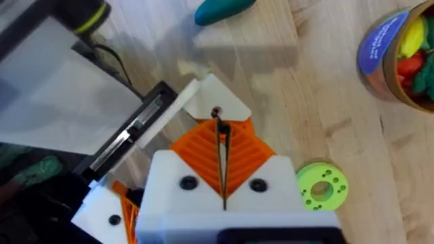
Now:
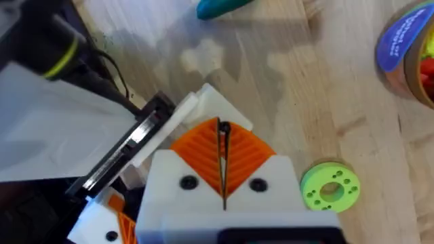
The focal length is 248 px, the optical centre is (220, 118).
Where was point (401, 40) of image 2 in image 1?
[379, 44]
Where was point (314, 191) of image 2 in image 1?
[305, 190]
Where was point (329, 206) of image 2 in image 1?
[320, 205]
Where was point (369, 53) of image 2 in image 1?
[351, 58]
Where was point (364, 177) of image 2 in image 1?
[351, 177]
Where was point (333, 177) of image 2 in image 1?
[323, 176]
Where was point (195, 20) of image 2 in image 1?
[192, 26]
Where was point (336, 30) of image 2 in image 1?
[321, 38]
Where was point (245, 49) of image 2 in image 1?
[239, 54]
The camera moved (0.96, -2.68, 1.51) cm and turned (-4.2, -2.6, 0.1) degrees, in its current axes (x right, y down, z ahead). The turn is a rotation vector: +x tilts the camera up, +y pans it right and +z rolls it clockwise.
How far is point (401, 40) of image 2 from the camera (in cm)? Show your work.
In image 1: (379, 44)
Lens distortion: small
Without the rotation = (379, 44) rotated by (4.2, 2.6, -0.1) degrees = (400, 21)
Shift in y = 21 − 40 = -19 px
Pixels from centre = 21 − 118 = -97 px
Depth = (focal length × move down − pixels from centre × move ahead) / shift = (248 × (-2.68) − (-97) × 1.51) / (-19) = (-664.64 − (-146.47)) / (-19) = -518.17 / (-19) = 27.3 cm
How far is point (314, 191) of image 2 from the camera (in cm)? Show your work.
In image 1: (305, 190)
Lens distortion: small
Without the rotation = (305, 190) rotated by (4.2, 2.6, -0.1) degrees = (316, 172)
Shift in y = 172 − 191 = -19 px
Pixels from centre = 172 − 118 = 54 px
Depth = (focal length × move down − pixels from centre × move ahead) / shift = (248 × (-2.68) − 54 × 1.51) / (-19) = (-664.64 − 81.54) / (-19) = -746.18 / (-19) = 39.3 cm
